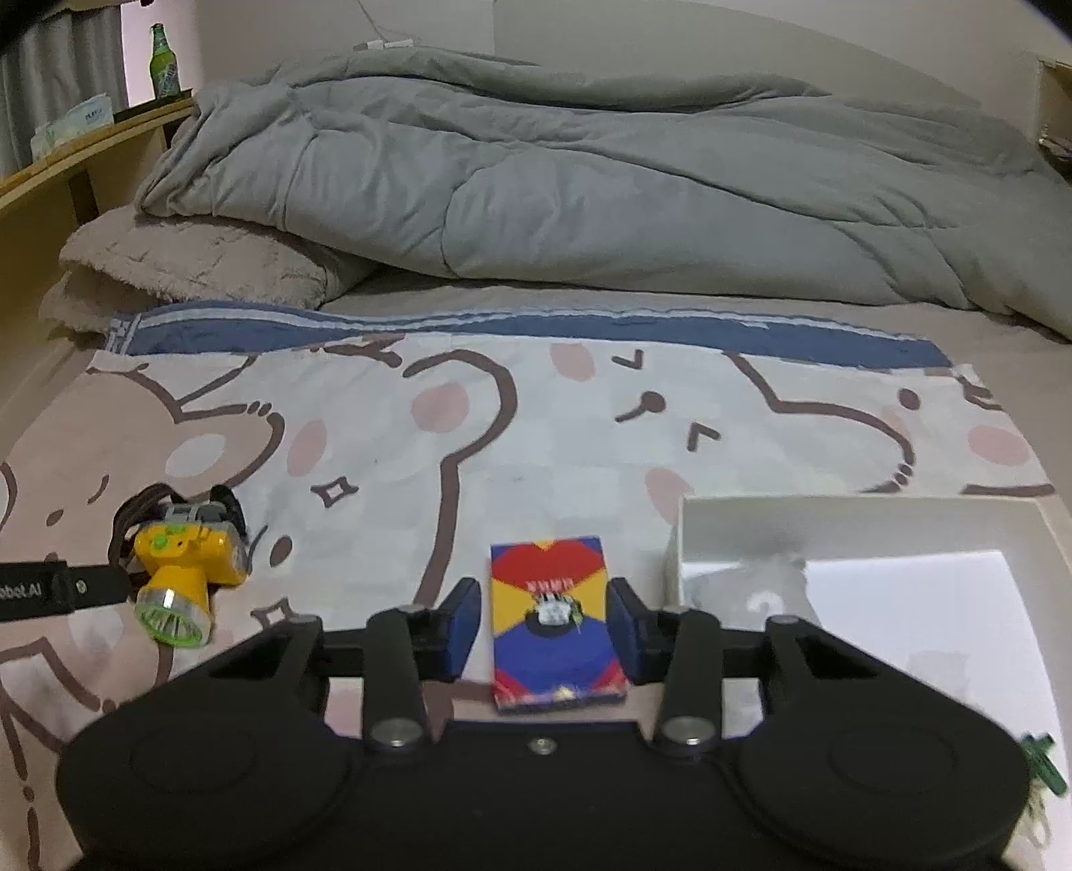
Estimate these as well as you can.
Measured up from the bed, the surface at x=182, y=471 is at 0.0 cm.
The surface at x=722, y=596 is 2.4 cm above the bed.
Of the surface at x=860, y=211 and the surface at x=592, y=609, the surface at x=592, y=609 is lower.
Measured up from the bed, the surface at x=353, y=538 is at 0.0 cm.
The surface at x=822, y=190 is 7.9 cm above the bed.
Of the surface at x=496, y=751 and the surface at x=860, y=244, the surface at x=496, y=751 is higher.
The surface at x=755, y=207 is 4.9 cm above the bed.
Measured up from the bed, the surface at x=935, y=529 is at 3.0 cm.
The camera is 24.4 cm above the bed.
